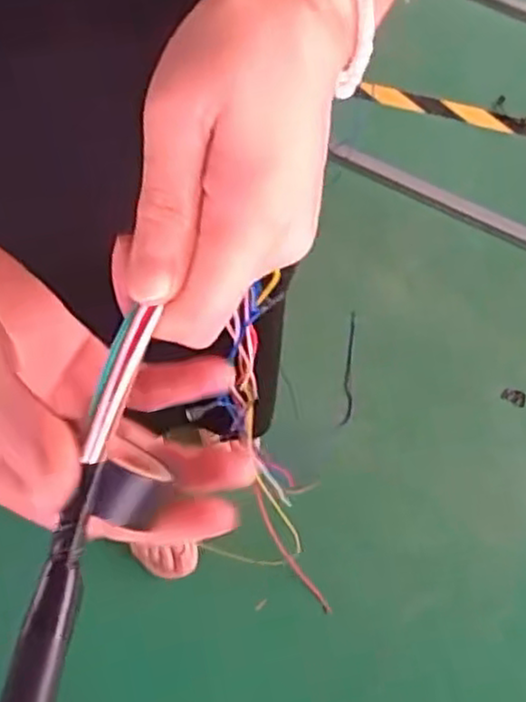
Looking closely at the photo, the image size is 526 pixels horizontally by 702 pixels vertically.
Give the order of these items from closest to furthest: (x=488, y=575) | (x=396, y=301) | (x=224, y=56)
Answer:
1. (x=224, y=56)
2. (x=488, y=575)
3. (x=396, y=301)

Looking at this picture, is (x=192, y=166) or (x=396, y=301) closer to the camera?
(x=192, y=166)

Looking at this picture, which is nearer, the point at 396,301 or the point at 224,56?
the point at 224,56

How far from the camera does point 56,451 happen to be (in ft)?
0.68

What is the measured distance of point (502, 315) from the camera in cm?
117.2

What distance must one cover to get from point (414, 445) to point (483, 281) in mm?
298

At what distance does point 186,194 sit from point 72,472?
0.295 ft

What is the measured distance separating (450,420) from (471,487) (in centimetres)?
11.4

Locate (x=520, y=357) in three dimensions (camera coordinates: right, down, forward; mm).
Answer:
(429, 12, 1160)

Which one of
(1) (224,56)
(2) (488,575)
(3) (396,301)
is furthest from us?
(3) (396,301)

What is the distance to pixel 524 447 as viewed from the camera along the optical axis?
112.8 cm

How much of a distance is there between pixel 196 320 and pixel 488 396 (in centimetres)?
101.3

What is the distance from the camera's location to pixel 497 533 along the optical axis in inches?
42.99

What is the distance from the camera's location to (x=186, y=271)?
8.79 inches

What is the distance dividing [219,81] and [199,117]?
0.038ft

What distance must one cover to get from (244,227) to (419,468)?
3.228 ft

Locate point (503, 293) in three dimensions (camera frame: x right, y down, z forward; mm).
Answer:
(405, -94, 1178)

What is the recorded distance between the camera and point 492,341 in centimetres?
116.8

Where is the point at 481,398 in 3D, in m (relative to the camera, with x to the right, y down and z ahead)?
(0.363, 0.079, 1.155)

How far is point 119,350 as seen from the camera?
220mm

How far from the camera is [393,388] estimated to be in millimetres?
1170

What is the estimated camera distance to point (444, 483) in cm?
112.7
